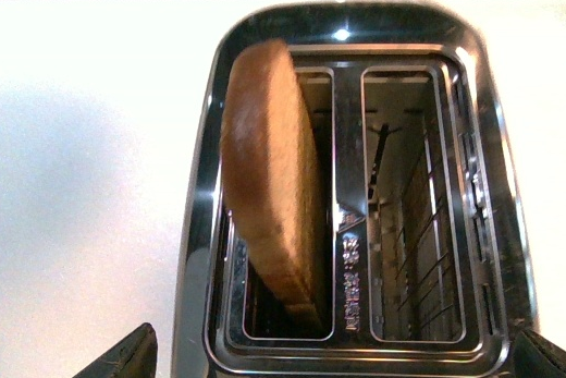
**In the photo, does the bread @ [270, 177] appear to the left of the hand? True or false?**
true

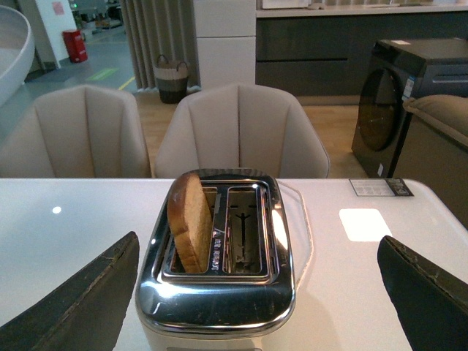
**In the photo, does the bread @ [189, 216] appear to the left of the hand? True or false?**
true

